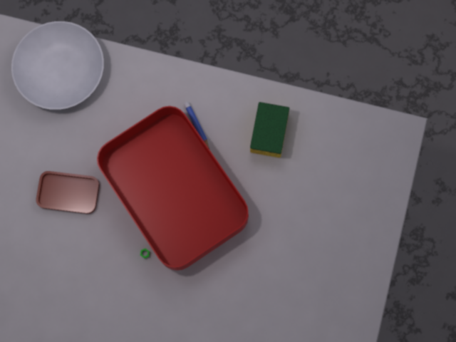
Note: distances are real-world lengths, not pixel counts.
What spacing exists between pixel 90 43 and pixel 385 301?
72.8cm

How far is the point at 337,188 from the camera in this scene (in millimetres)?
1632

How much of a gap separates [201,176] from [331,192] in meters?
0.242

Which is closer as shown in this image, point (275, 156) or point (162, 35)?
point (275, 156)

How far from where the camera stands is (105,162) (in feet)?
5.416

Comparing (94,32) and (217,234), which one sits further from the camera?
(94,32)

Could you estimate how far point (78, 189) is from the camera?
1.641m

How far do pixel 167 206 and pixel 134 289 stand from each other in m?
0.163

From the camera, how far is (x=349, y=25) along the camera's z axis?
261.0 centimetres

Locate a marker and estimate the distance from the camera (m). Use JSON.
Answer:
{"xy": [196, 122], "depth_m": 1.654}

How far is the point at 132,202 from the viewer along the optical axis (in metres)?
1.633

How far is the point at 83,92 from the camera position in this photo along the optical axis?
1.669 metres

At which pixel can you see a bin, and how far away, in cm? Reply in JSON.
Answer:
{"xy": [173, 187], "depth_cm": 163.7}

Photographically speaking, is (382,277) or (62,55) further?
(62,55)

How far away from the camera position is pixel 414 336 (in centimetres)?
241.2

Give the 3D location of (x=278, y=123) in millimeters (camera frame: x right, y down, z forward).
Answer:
(93, -87, 1622)

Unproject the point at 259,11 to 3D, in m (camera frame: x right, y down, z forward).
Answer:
(0.094, -0.475, 2.627)

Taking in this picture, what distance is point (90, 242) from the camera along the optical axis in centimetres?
162.2

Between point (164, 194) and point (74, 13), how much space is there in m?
1.182
